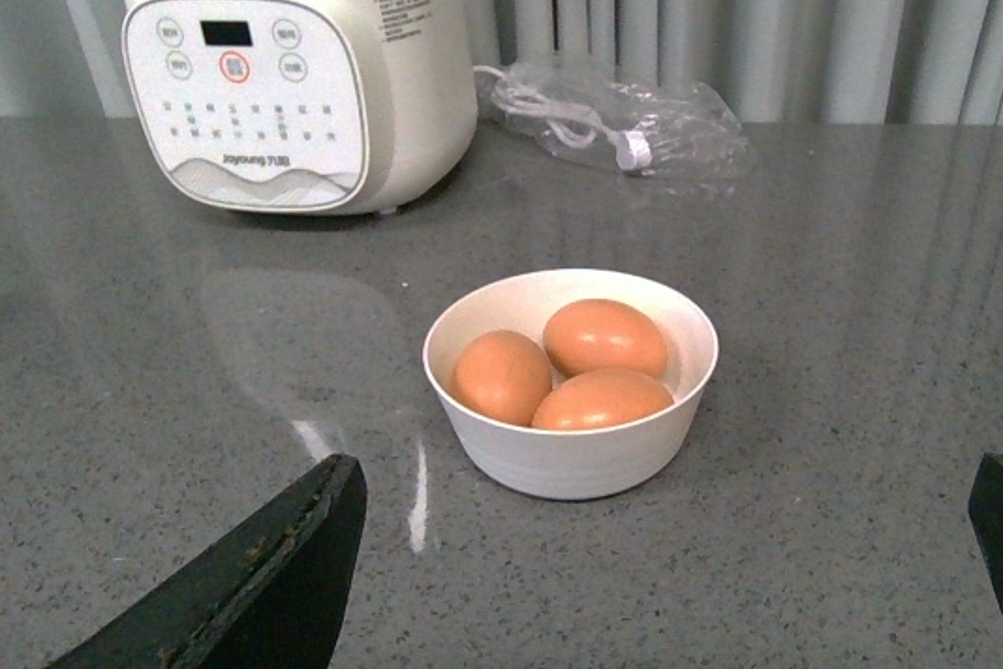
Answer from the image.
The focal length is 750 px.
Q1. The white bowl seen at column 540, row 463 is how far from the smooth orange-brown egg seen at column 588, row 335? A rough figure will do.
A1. My estimate is 7 centimeters.

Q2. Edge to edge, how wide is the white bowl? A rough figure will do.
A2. Probably around 11 centimeters.

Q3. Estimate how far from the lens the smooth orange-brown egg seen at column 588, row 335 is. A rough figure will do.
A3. Somewhere near 33 centimeters.

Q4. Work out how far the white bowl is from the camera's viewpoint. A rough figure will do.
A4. I'd estimate 27 centimeters.

